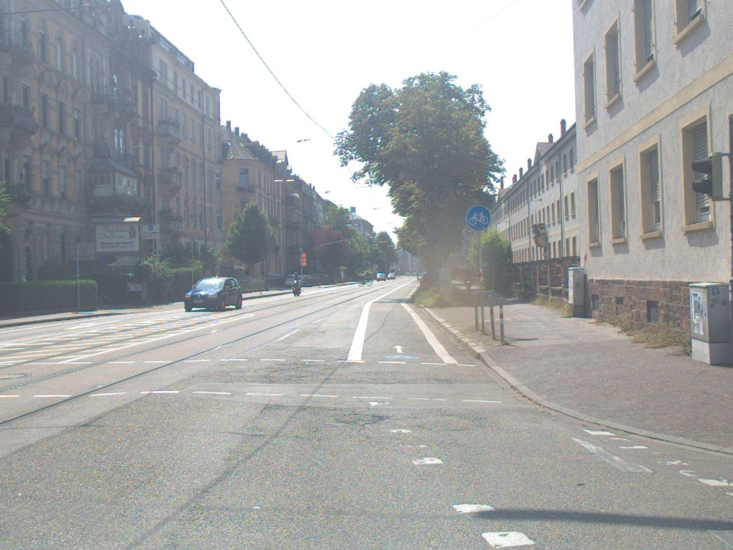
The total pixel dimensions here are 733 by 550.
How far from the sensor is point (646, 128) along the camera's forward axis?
51.8ft

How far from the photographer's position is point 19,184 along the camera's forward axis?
136ft

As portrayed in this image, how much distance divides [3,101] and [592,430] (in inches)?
1618

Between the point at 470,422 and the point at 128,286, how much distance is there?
129 ft

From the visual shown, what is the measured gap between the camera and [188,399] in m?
10.2

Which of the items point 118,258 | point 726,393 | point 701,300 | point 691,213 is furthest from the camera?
point 118,258

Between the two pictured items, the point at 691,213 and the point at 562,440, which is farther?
the point at 691,213

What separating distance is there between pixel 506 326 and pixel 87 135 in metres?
39.7

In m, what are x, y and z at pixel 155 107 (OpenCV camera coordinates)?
(-17.15, -12.99, 65.80)

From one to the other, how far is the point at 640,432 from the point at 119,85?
186ft

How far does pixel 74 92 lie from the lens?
166ft

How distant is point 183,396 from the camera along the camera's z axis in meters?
10.4

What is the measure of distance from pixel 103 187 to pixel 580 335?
138ft

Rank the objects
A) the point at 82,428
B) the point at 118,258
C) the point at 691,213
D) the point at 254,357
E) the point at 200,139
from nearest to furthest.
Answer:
the point at 82,428, the point at 691,213, the point at 254,357, the point at 118,258, the point at 200,139

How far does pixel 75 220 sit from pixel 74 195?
1.46 m

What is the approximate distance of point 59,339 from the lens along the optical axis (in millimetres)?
21145

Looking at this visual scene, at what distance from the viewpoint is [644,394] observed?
32.7 feet

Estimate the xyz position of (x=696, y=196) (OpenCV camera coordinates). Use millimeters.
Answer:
(5469, -1243, 13487)

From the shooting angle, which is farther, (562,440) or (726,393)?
(726,393)

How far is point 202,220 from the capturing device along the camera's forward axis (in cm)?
7937

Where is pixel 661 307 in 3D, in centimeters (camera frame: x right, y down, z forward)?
(540, 56, 1489)

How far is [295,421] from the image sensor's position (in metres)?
8.68

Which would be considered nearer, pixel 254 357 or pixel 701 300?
pixel 701 300
